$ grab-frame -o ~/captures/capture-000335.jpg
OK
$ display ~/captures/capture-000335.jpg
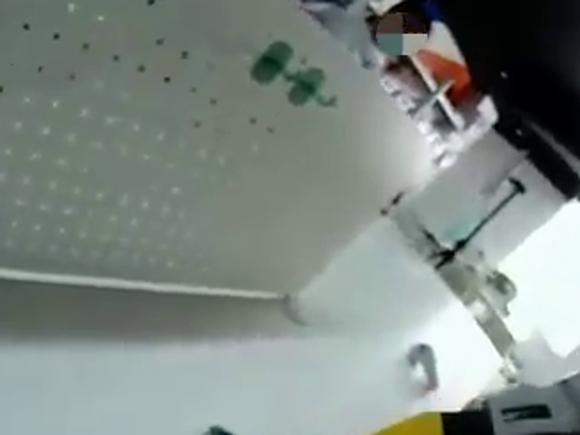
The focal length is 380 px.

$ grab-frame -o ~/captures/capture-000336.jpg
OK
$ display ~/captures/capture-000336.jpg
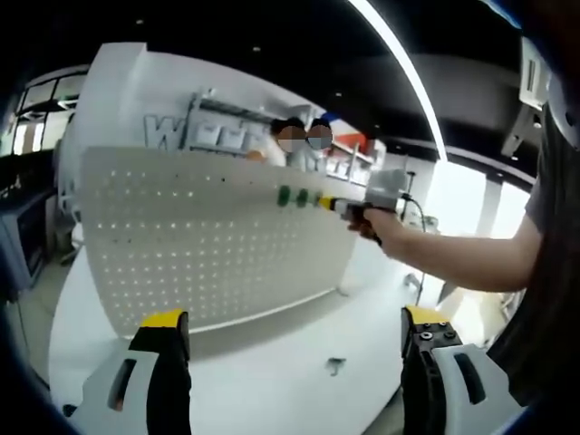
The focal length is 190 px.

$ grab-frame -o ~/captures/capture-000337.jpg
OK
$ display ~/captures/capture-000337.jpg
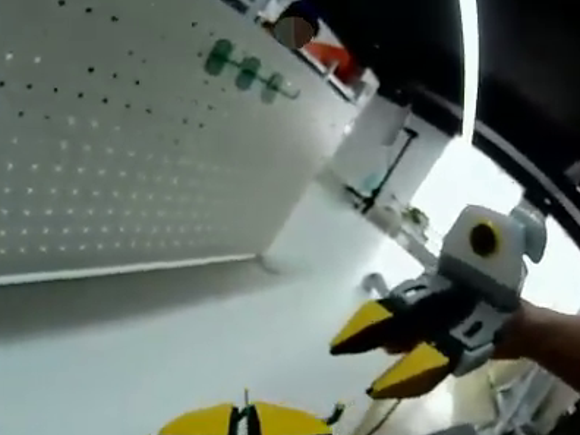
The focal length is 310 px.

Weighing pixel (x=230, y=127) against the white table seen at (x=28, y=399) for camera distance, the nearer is the white table seen at (x=28, y=399).
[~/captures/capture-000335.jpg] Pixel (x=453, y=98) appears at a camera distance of 4232 mm.
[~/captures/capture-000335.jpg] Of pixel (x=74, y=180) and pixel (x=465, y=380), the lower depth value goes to pixel (x=74, y=180).
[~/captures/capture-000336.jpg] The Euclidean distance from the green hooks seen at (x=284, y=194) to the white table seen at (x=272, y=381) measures 376 mm.
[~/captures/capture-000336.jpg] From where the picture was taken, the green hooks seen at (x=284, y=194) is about 379 mm away.
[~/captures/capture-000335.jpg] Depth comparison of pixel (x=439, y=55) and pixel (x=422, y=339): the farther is pixel (x=439, y=55).
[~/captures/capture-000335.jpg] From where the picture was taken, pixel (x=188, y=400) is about 370 mm away.
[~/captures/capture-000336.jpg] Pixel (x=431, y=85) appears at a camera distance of 1671 mm.
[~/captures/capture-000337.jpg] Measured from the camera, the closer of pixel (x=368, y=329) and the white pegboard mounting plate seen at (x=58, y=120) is pixel (x=368, y=329).
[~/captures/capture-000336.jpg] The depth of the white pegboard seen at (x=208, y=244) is 313 mm.
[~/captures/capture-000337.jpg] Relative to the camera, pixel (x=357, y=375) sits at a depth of 501 mm.
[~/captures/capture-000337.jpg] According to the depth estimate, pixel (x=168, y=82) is 283 mm from the camera.
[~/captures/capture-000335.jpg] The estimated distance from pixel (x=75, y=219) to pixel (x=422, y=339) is 972 mm.
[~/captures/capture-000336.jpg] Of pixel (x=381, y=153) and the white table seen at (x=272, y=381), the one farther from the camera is pixel (x=381, y=153).
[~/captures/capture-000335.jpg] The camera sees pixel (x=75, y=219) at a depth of 336 mm.
